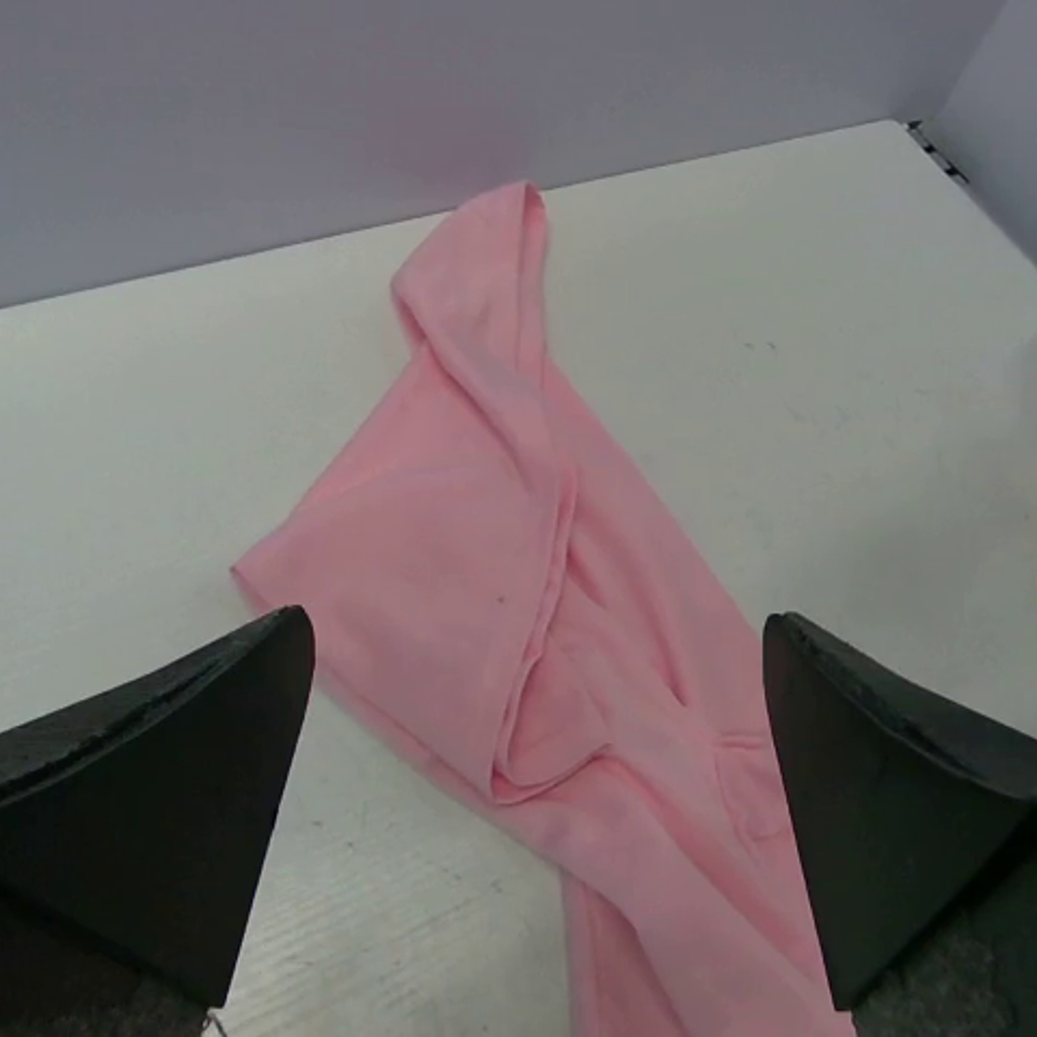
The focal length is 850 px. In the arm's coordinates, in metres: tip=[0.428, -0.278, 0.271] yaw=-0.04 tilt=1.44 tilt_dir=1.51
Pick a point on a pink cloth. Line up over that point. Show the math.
Pink cloth: at (521, 621)
Where the gripper would land: (445, 870)
Offset right in the picture ≈ 0.023 m
Offset up in the picture ≈ 0.103 m
Picture right, in the arm's axes = (cos(yaw), sin(yaw)) = (cos(-0.04), sin(-0.04)) = (0.999, -0.040)
Picture up, in the arm's axes = (-sin(yaw), cos(yaw)) = (0.040, 0.999)
Move = offset right · picture right + offset up · picture up = 0.023 · (0.999, -0.040) + 0.103 · (0.040, 0.999) = (0.027, 0.102) m
New position = tip + move = (0.428, -0.278) + (0.027, 0.102) = (0.455, -0.176) m
Length of the move = √(0.027² + 0.102²) = 0.106 m
Lined up already (within 0.02 m)? 0.106 ≥ 0.02, so no
